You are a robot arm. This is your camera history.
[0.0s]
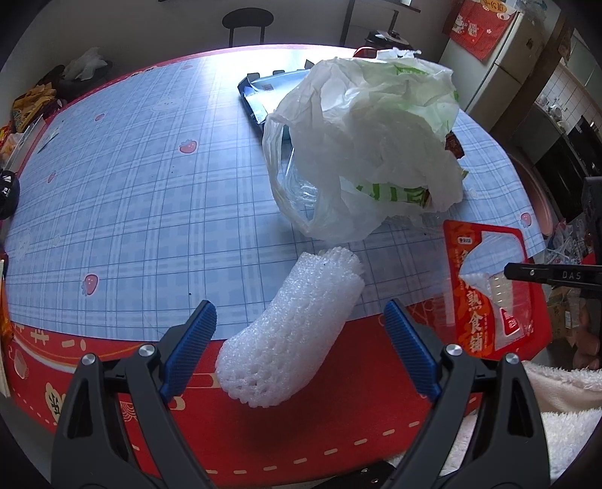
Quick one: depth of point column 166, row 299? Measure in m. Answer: 0.179
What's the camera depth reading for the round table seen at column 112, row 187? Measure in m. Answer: 0.220
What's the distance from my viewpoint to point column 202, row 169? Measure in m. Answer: 0.241
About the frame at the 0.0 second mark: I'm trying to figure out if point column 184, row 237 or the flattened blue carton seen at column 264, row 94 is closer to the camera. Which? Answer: point column 184, row 237
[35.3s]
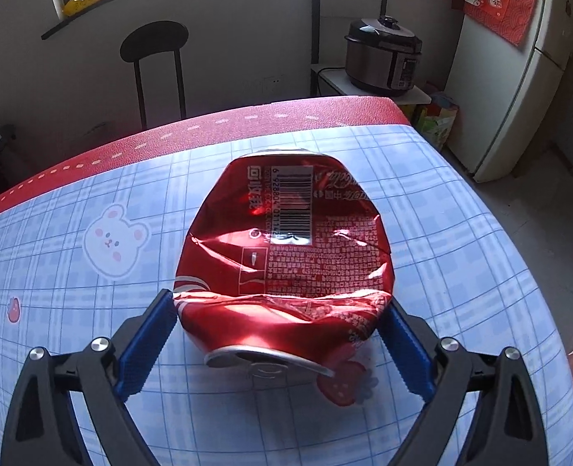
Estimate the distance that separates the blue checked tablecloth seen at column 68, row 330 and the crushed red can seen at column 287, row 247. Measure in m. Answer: 0.157
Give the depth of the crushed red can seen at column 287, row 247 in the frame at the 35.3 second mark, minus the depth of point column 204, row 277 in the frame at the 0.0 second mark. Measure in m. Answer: -0.082
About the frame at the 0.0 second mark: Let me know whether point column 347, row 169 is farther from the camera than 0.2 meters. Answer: no
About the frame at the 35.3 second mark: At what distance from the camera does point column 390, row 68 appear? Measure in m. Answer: 0.637
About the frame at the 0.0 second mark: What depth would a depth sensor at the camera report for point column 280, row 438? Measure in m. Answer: 0.140
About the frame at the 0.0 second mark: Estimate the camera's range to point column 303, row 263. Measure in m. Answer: 0.152
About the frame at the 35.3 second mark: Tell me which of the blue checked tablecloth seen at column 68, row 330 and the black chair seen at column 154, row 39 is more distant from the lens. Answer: black chair
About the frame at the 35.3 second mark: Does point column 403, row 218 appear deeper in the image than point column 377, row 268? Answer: yes
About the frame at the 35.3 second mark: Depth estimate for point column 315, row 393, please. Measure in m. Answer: 0.104
